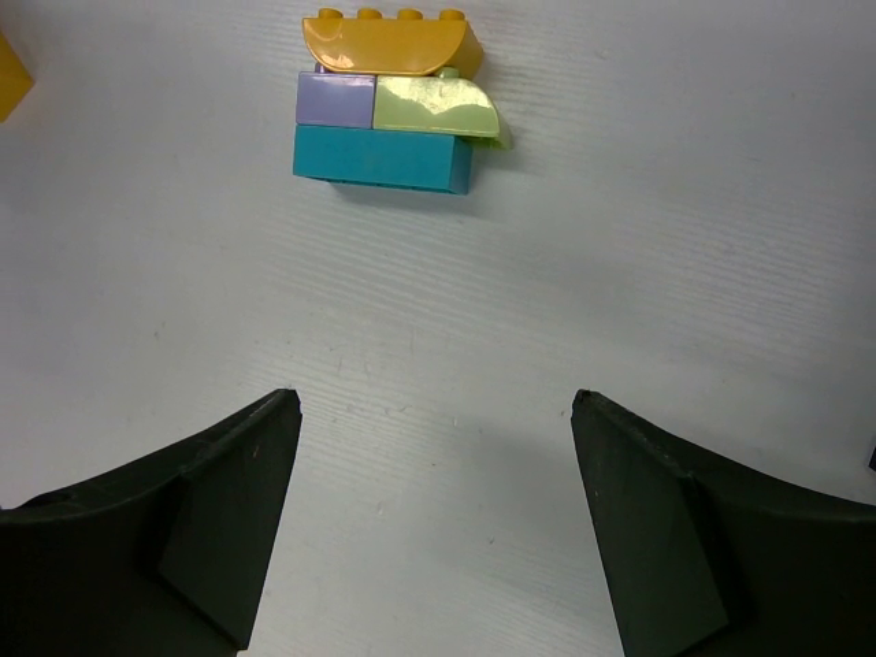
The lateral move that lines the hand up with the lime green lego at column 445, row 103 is 0.004 metres right.
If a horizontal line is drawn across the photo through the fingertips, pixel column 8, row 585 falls below it.
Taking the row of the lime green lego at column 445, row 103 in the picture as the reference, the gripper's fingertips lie below it.
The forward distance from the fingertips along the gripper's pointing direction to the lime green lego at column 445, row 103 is 0.101 metres.
